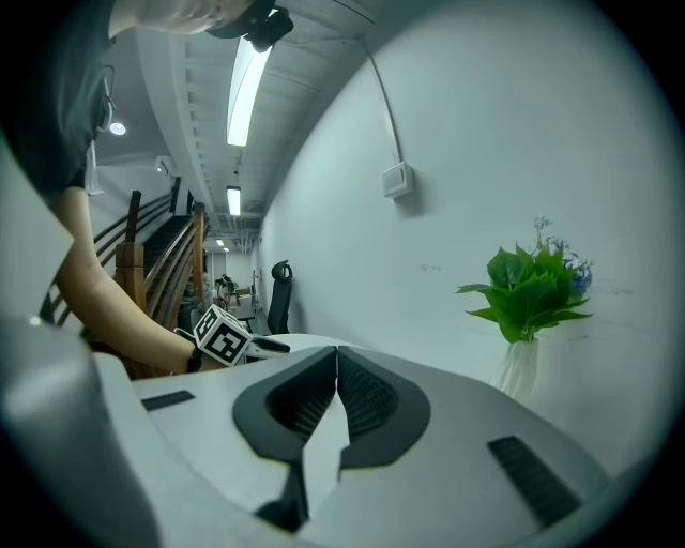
> Who's closer to the camera, the surface at (254, 182) or the surface at (363, 162)?
the surface at (363, 162)
> Is distance camera to the surface at (303, 167) smaller than 36 inches? True or false?
false
> How much is the distance from the surface at (256, 212) to the surface at (322, 264)?
121.7 inches
